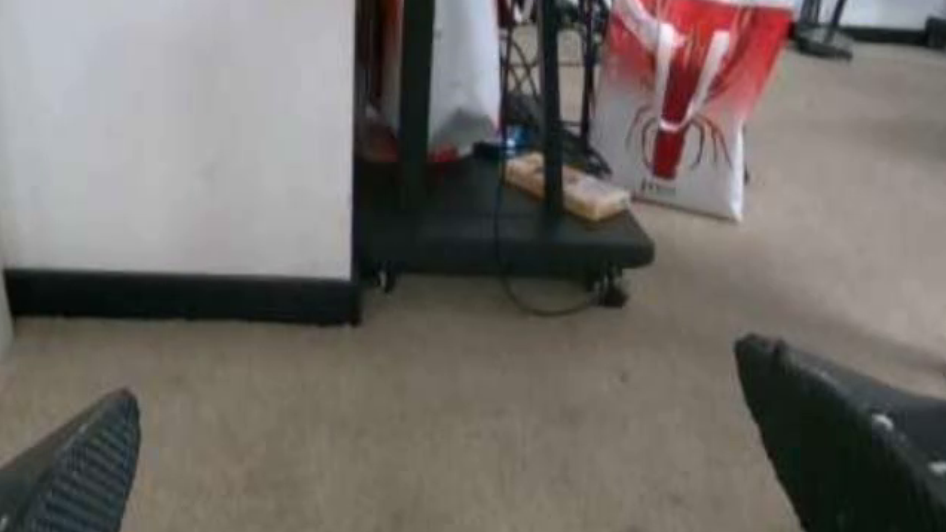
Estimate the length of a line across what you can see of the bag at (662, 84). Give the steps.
Physical size: about 24.9 cm
Edge pixels: (602, 69), (751, 107)
Size in pixels = sqrt((751 - 602)^2 + (107 - 69)^2) = 154 px
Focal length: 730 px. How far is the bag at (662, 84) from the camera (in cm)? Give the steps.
Distance = focal length * physical size / size in pixels = 730 * 24.9 / 154 = 118.0 cm
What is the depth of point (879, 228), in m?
1.297
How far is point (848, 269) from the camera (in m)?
1.150
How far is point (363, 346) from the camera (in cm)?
88.6
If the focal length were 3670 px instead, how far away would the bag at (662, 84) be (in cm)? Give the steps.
Distance = focal length * physical size / size in pixels = 3670 * 24.9 / 154 = 593.4 cm
